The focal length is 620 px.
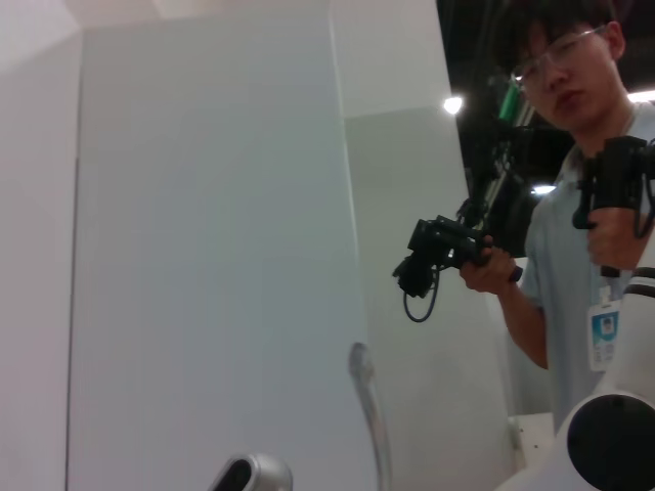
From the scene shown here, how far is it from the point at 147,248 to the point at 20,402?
0.775ft

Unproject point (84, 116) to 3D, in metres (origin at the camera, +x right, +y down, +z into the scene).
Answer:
(-0.320, -0.180, 0.852)

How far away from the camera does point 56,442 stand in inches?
29.67

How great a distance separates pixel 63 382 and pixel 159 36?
0.481 m

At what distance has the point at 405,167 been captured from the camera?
5.736ft

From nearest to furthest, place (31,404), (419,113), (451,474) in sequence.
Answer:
1. (31,404)
2. (451,474)
3. (419,113)

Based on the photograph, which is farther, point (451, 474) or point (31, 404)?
point (451, 474)

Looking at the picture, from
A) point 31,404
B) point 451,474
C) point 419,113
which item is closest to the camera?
point 31,404

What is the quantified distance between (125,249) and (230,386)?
226 mm

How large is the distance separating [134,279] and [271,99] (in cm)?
30.3

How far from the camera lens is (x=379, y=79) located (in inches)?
71.49

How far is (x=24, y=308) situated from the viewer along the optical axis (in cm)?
71.2

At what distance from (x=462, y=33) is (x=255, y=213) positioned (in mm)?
3298

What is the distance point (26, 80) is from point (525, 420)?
1.272m

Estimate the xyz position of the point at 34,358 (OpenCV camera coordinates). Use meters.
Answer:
(-0.328, 0.127, 0.722)

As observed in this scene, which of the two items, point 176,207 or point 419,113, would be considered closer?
point 176,207

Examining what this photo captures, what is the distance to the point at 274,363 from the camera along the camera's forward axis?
79.7cm

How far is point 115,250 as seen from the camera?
82.0 centimetres

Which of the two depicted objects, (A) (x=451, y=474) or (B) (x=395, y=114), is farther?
(B) (x=395, y=114)

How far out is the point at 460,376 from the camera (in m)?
1.557

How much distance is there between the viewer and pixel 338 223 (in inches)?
32.12

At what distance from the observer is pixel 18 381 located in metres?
0.690

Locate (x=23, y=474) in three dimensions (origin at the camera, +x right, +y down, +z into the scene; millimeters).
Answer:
(-323, 245, 682)
